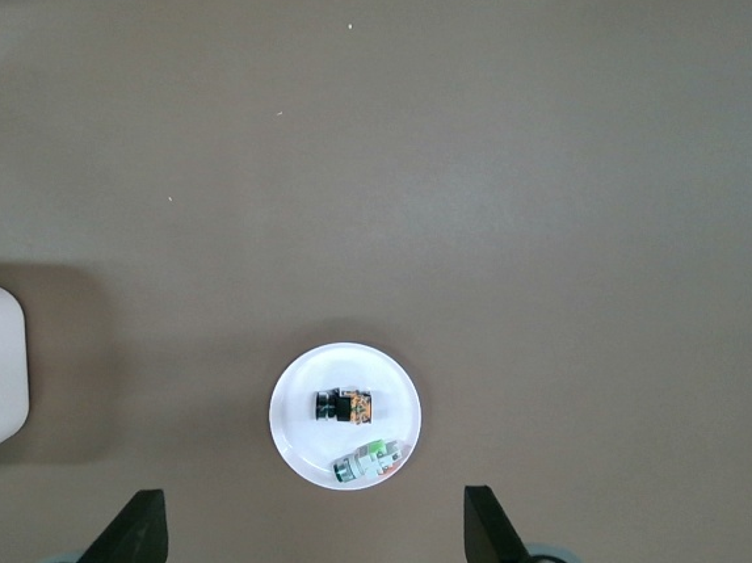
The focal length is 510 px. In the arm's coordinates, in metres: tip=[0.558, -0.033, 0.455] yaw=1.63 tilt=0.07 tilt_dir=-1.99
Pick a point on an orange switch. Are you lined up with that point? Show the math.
Orange switch: pixel (345, 408)
Where the gripper would land: (357, 329)
Gap right in the image ≈ -0.014 m
Gap up in the image ≈ -0.091 m
Image right, in the arm's axes = (cos(yaw), sin(yaw)) = (cos(1.63), sin(1.63)) = (-0.059, 0.998)
Image up, in the arm's axes = (-sin(yaw), cos(yaw)) = (-0.998, -0.059)
Move = gap right * image right + gap up * image up = -0.014 * (-0.059, 0.998) + (-0.091) * (-0.998, -0.059) = (0.092, -0.009) m
New position = tip + move = (0.558, -0.033) + (0.092, -0.009) = (0.650, -0.042) m
Length of the move = sqrt(0.092^2 + (-0.009)^2) = 0.092 m
Lined up (within 0.02 m)? 0.092 >= 0.02, so no
